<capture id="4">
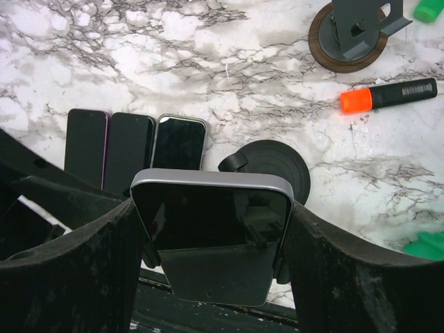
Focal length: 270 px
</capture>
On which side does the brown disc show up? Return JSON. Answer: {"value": "right"}
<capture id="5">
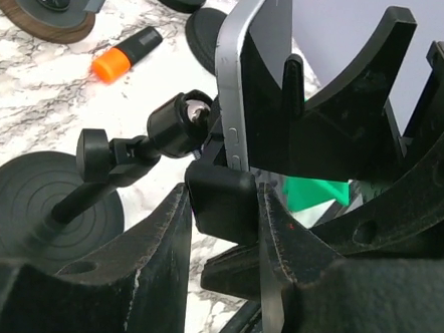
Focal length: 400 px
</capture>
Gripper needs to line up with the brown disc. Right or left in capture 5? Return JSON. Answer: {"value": "left"}
